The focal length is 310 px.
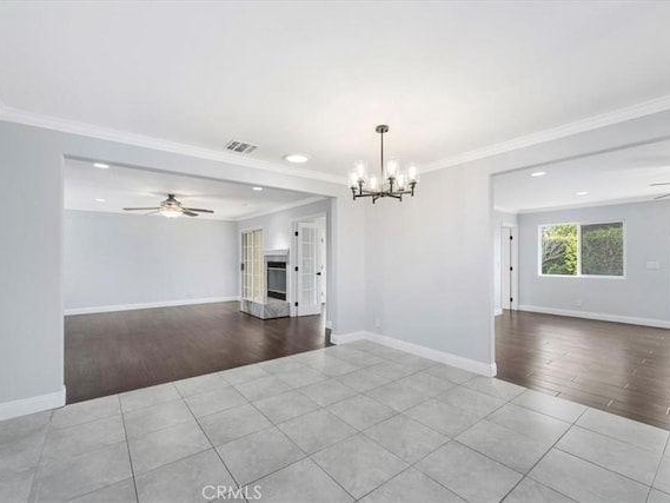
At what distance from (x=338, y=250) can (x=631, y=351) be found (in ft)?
14.7

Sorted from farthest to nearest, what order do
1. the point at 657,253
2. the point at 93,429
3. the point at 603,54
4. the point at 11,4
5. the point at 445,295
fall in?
the point at 657,253 > the point at 445,295 > the point at 93,429 > the point at 603,54 > the point at 11,4

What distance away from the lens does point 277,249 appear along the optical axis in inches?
302

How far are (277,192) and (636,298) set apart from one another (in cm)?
753

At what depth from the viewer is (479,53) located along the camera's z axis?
193 centimetres

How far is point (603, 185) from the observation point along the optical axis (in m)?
5.43

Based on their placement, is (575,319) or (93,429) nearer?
(93,429)

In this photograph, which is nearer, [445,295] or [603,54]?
[603,54]

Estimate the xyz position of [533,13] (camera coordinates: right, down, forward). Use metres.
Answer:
(1.03, -1.24, 1.64)

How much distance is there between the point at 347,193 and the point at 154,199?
4444mm

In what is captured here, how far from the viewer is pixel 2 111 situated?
2.51 metres

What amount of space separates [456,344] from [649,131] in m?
2.70

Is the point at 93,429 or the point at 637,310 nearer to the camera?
the point at 93,429

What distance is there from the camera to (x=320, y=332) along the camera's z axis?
5.58 meters

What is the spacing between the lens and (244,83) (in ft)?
7.24

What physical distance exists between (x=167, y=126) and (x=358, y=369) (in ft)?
11.0

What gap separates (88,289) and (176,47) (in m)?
7.77

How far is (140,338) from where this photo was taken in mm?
5163

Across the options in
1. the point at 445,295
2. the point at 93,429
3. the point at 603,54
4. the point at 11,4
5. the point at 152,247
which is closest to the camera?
the point at 11,4

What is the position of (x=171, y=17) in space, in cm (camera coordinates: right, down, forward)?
(-86, -123, 159)

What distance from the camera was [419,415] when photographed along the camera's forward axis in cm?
270

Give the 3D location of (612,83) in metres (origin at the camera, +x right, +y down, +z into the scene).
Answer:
(2.00, -1.21, 2.28)

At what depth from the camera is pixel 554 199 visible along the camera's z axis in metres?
6.70
